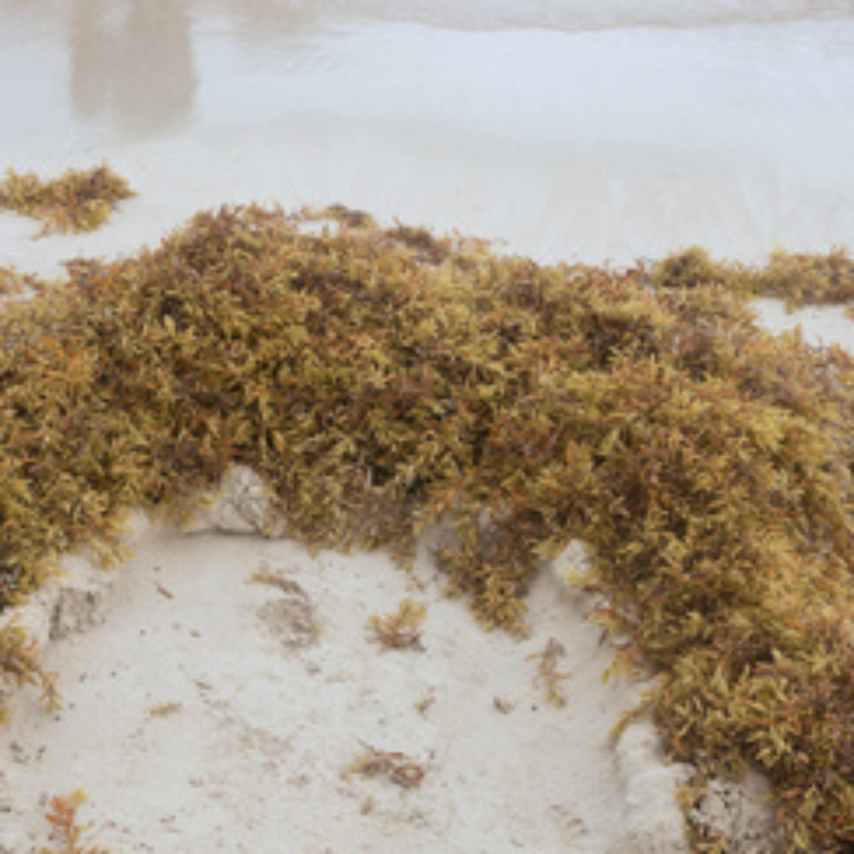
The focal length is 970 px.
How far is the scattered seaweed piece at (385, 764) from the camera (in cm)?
385.2
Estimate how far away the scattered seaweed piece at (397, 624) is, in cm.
441.4
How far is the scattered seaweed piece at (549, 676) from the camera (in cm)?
425.8
